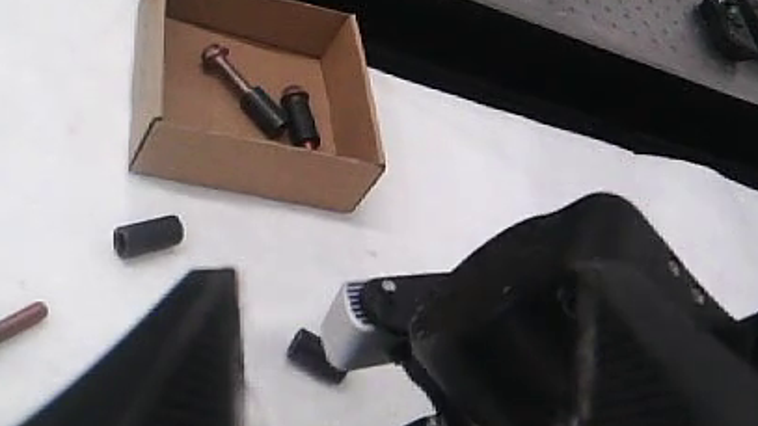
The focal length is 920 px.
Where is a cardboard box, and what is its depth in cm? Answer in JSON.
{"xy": [192, 131], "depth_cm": 51.8}
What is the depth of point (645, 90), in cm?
86.8
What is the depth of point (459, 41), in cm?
79.5
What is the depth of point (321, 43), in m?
0.68
